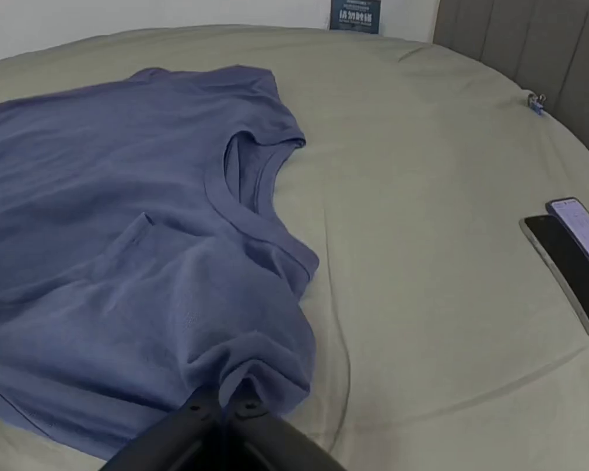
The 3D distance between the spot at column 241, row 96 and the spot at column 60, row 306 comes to 32.6 cm.
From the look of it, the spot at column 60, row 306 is 16.7 cm from the camera.
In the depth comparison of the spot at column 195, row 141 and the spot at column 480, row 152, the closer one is the spot at column 195, row 141.
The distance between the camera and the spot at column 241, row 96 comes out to 39.2 cm.
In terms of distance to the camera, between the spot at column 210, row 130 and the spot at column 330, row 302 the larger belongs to the spot at column 210, row 130.
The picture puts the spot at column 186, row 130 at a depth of 33.7 cm.
